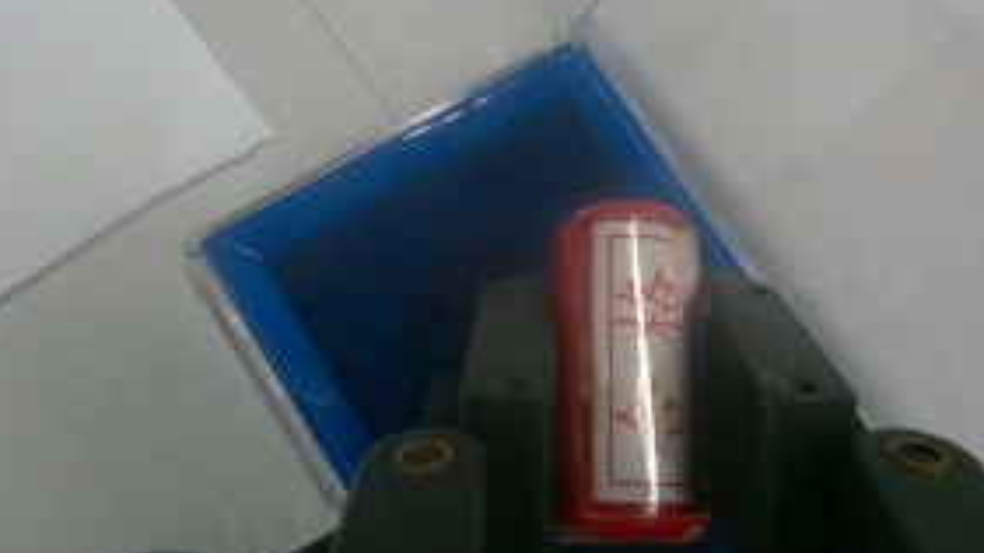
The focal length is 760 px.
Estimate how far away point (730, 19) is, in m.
0.177
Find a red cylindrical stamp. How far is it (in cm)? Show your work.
Position in the image: (625, 260)
Edge pixels: (625, 204), (634, 539)
Span in pixels = sqrt((634 - 625)**2 + (539 - 204)**2) = 335 px
Actual span ~ 4.1 cm
Distance = focal length * actual span / span in pixels = 760 * 4.1 / 335 = 9.3 cm
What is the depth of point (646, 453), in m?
0.088
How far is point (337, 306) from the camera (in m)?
0.135
